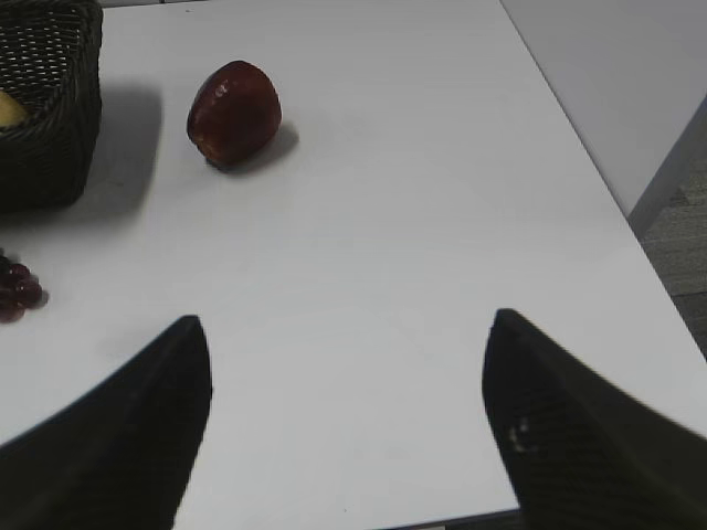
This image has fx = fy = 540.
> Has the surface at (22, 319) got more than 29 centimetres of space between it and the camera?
Yes
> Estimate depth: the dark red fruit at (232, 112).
44.7 centimetres
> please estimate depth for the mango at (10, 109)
44.6 centimetres
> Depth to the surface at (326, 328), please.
38.5 centimetres
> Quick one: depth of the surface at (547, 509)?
9.3 centimetres
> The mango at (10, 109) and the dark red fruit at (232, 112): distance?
18.0 centimetres
